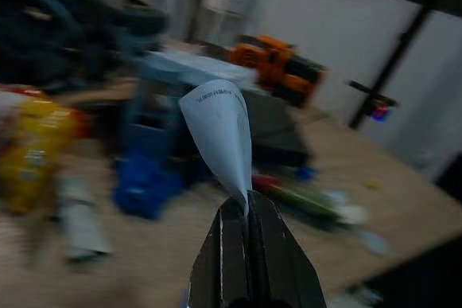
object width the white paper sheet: 2 cm.
